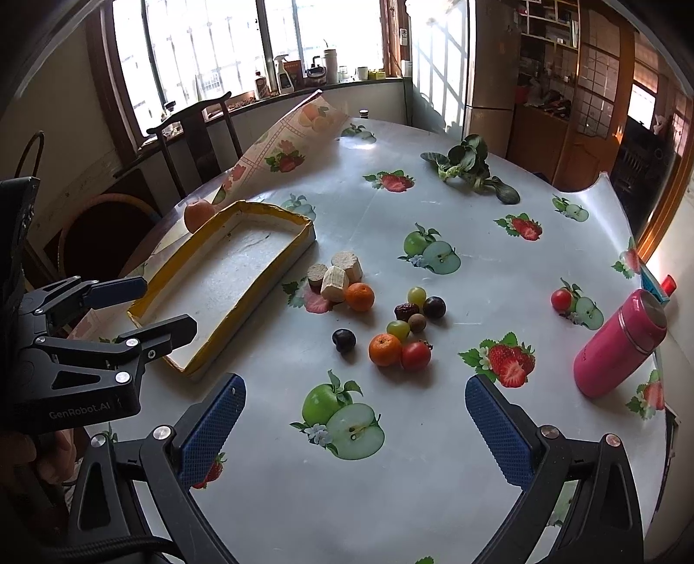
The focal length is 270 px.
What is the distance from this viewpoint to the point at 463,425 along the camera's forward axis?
0.750ft

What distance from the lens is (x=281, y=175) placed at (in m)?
0.530

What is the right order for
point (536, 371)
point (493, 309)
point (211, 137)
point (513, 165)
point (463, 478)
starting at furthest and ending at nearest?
point (211, 137)
point (513, 165)
point (493, 309)
point (536, 371)
point (463, 478)

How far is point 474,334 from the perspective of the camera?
0.295 meters

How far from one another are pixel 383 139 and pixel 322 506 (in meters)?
0.656

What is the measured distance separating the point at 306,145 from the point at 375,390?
55.4 centimetres

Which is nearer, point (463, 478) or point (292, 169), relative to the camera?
point (463, 478)

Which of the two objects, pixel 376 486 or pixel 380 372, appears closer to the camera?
pixel 376 486

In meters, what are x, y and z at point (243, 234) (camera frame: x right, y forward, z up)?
(-0.204, 0.454, 0.119)

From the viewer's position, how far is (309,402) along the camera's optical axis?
260 millimetres

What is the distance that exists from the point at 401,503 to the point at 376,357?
0.495ft

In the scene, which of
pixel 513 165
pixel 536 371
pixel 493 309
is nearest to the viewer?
pixel 536 371

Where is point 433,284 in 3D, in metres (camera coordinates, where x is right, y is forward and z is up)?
(0.108, 0.352, 0.019)

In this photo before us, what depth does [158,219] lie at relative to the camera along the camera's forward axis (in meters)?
1.115

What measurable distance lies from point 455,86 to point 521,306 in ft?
5.067

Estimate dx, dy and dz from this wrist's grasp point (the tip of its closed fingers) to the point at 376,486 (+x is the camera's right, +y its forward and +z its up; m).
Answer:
(0.020, 0.070, -0.134)

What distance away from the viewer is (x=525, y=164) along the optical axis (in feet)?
5.150

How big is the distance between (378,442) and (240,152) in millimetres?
1452

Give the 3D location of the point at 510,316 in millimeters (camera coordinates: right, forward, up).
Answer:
(202, 303, -23)

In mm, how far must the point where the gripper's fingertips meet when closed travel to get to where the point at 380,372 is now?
159

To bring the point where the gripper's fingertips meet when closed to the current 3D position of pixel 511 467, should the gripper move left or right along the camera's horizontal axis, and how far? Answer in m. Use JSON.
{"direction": "right", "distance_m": 0.050}

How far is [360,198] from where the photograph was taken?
0.452 m

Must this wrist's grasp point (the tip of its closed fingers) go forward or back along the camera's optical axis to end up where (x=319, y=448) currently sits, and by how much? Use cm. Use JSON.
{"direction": "forward", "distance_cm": 9.7}

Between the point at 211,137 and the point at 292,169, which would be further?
the point at 211,137

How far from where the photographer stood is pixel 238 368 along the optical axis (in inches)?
11.58

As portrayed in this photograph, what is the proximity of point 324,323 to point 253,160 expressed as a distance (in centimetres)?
44.1

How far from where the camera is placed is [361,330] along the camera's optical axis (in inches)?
12.51
